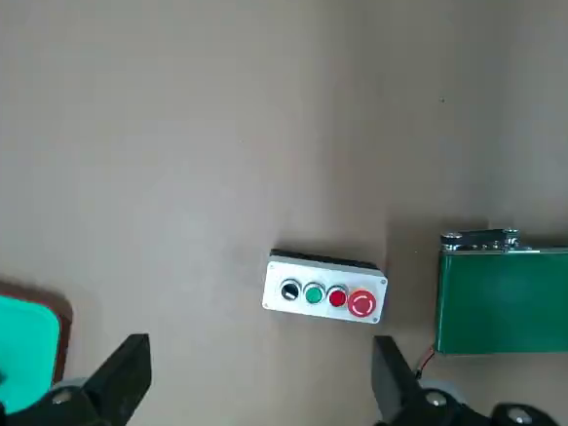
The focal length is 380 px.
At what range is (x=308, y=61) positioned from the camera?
54.3 centimetres

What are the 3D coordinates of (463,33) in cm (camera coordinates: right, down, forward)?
(25.5, -25.6, 53.8)

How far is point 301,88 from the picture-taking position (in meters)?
0.549

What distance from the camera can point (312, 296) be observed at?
0.521m

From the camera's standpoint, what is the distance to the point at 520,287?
53.2 centimetres

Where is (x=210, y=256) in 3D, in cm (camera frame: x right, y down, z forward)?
(-11.4, 6.9, 59.1)

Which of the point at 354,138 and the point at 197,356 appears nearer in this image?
the point at 354,138

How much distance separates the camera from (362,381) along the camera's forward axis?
62.8cm

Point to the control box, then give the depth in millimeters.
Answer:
(323,292), 523 millimeters

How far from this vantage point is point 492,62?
54.5 centimetres

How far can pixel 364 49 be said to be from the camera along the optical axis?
0.541 m

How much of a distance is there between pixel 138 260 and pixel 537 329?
60.6 centimetres

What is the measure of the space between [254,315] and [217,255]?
114mm

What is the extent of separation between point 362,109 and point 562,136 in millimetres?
305

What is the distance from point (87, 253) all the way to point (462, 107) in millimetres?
613

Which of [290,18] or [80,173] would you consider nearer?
[290,18]

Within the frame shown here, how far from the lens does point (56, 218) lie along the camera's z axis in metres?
0.579

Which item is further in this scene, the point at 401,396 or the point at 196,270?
the point at 196,270
